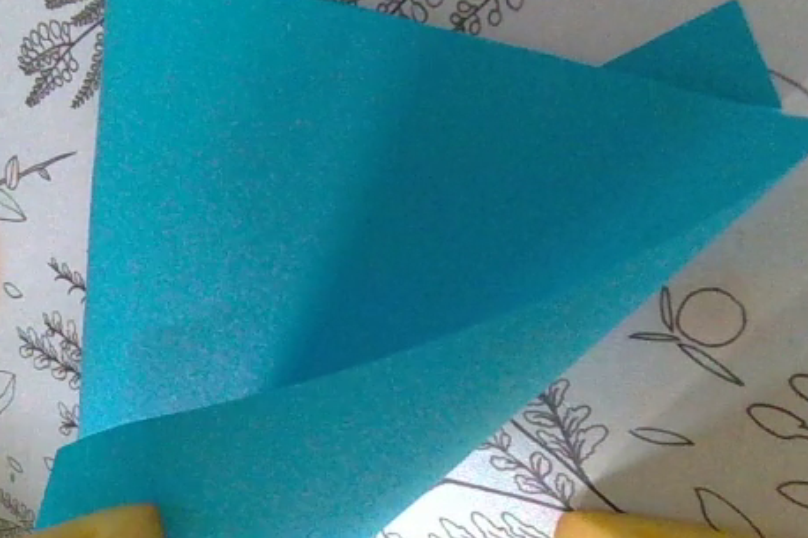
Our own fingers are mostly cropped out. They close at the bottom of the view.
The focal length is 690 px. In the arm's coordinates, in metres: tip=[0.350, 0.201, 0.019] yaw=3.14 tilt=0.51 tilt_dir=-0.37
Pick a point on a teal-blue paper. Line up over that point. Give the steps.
Teal-blue paper: pixel (371, 221)
Going straight down, the gripper lands at: (375, 530)
Gap right in the picture: about 0.000 m
Gap up in the picture: about 0.042 m
Picture right, in the arm's axes = (cos(yaw), sin(yaw)) = (cos(3.14), sin(3.14)) = (-1.000, 0.002)
Picture up, in the arm's axes = (-sin(yaw), cos(yaw)) = (-0.002, -1.000)
Move = gap right * picture right + gap up * picture up = 0.000 * (-1.000, 0.002) + 0.042 * (-0.002, -1.000) = (0.000, -0.042) m
Goal = tip + move = (0.350, 0.201) + (0.000, -0.042) = (0.350, 0.159) m
Distance to move = sqrt(0.000^2 + (-0.042)^2) = 0.042 m
Already lined up (within 0.02 m)? 0.042 >= 0.02, so no
